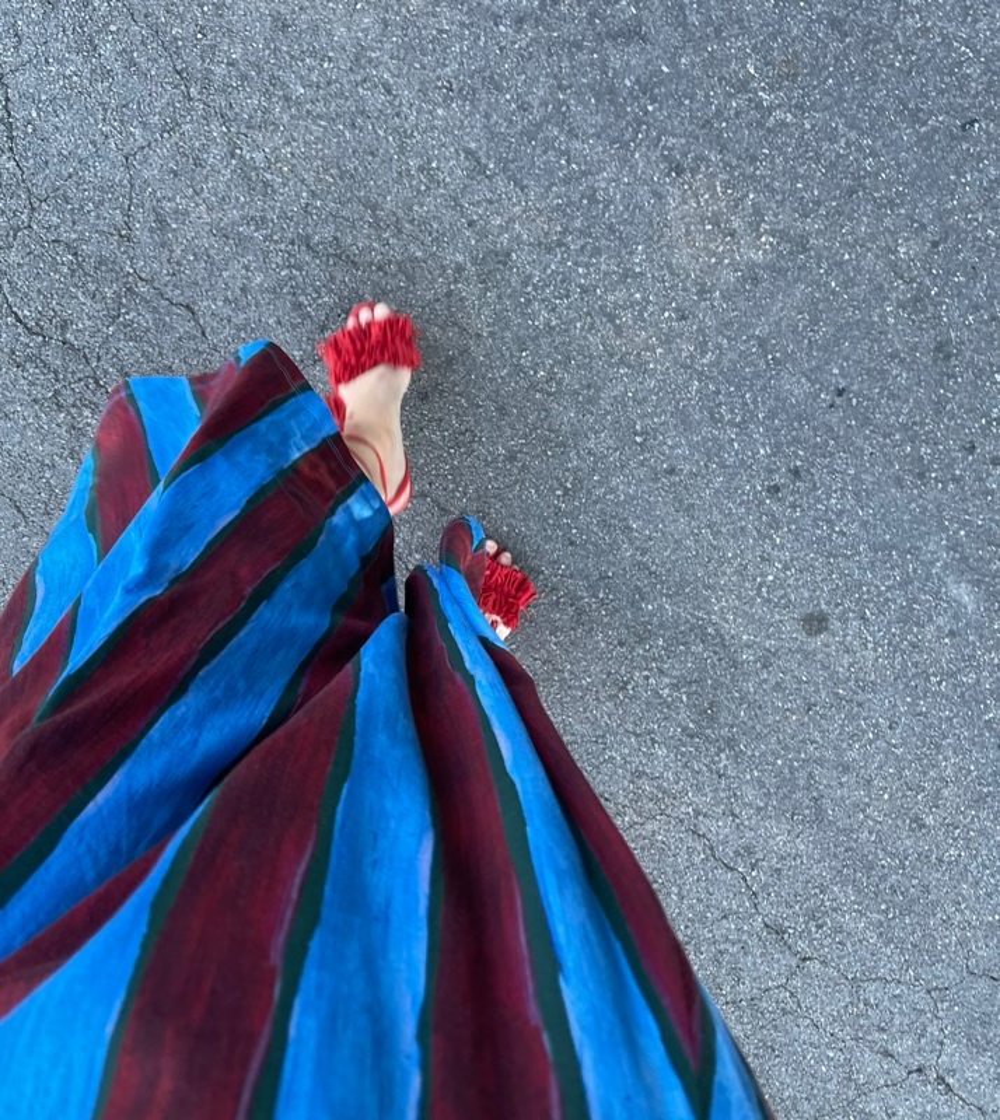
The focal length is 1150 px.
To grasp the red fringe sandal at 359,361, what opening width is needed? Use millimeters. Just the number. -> 91
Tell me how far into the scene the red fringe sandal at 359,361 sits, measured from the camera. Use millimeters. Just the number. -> 1189
